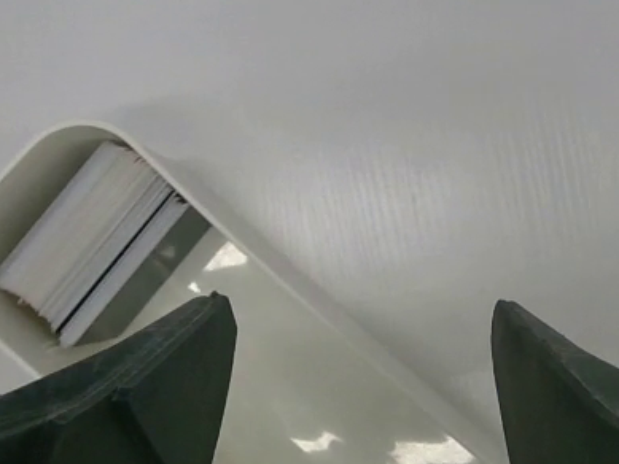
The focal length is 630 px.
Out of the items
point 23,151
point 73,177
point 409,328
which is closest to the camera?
point 23,151

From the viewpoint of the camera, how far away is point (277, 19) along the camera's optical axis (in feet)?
1.168

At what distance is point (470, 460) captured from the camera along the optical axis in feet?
1.067

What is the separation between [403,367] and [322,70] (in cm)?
16.9

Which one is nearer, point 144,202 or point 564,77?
point 144,202

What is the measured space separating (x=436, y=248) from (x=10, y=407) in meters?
0.275

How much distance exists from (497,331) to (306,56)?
0.818 feet

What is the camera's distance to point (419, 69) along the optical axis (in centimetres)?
34.4

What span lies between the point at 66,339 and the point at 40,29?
18.7 centimetres

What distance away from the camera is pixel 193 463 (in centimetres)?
12.4

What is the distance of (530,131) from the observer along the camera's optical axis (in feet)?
1.100

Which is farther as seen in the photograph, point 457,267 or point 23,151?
point 457,267

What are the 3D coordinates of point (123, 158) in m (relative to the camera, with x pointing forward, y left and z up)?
(0.293, 0.084, 0.034)

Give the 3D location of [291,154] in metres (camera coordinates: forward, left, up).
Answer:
(0.349, 0.009, 0.043)

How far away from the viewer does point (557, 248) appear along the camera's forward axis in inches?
13.01

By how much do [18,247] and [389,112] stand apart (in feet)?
0.641

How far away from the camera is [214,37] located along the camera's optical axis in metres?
0.359

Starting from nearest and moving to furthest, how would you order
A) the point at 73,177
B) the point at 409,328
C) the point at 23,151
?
the point at 23,151 → the point at 73,177 → the point at 409,328

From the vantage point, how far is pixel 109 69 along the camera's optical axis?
0.365m

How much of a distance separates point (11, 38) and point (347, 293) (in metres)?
0.239

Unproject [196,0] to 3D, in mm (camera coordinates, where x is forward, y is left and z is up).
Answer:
(362, 63, 131)

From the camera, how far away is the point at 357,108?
347 mm

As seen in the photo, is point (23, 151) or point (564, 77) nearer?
point (23, 151)
